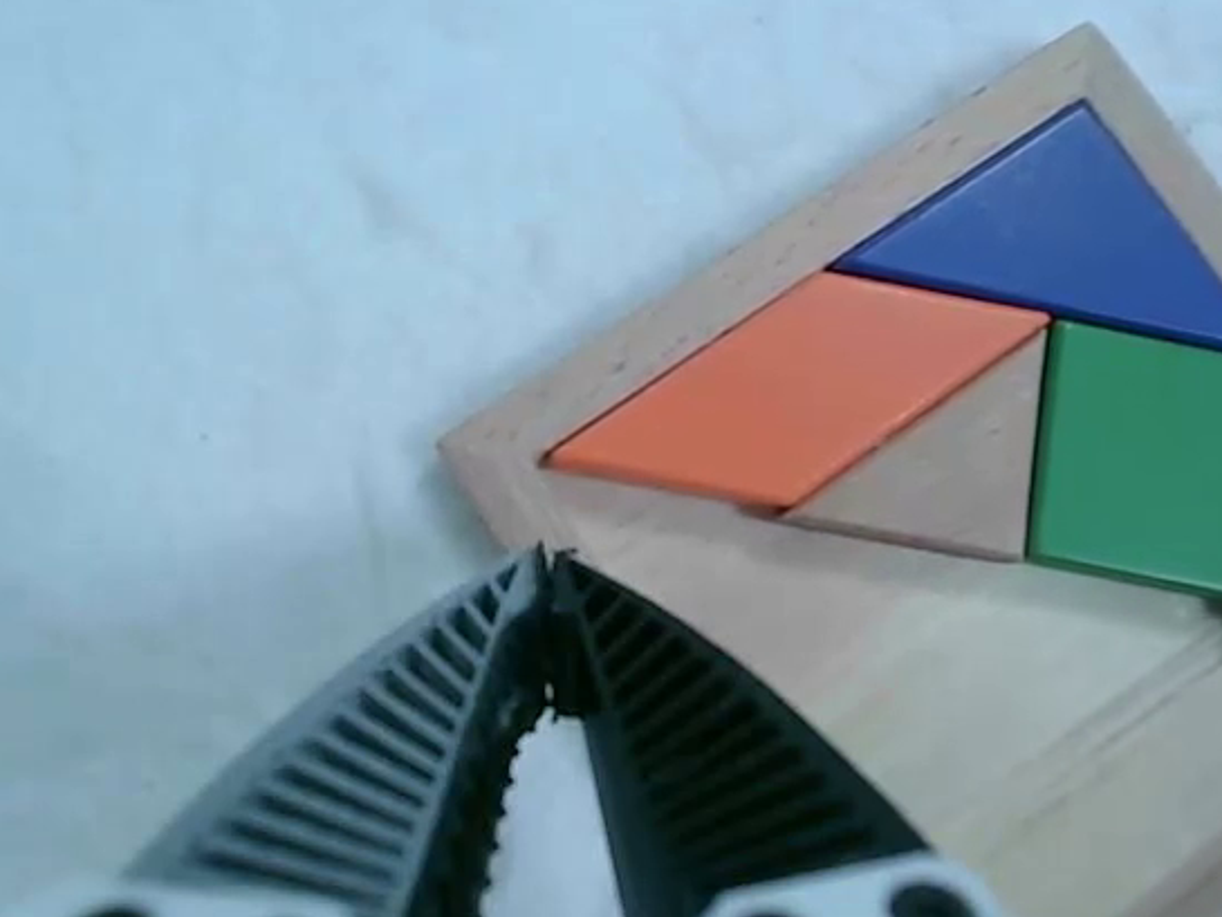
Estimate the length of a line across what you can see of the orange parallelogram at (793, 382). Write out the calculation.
True size ≈ 2.5 cm
Edge pixels: (749, 316), (851, 467)
Apparent size = √((851 - 749)² + (467 - 316)²) = 182 px
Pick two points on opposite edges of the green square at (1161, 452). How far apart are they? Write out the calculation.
True size ≈ 3.3 cm
Edge pixels: (1141, 574), (1179, 346)
Apparent size = √((1179 - 1141)² + (574 - 346)²) = 231 px
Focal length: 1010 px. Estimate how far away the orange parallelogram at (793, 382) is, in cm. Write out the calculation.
Depth = focal length × true size / apparent size = 1010 × 2.5 / 182 = 13.9 cm
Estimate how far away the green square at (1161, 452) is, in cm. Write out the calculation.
Depth = focal length × true size / apparent size = 1010 × 3.3 / 231 = 14.4 cm
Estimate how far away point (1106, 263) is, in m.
0.148
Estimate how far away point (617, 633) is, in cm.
11.4
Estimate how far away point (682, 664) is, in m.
0.105
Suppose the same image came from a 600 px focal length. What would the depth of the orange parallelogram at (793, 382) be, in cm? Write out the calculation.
Depth = focal length × true size / apparent size = 600 × 2.5 / 182 = 8.2 cm
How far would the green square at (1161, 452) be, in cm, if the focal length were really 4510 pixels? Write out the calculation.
Depth = focal length × true size / apparent size = 4510 × 3.3 / 231 = 64.4 cm
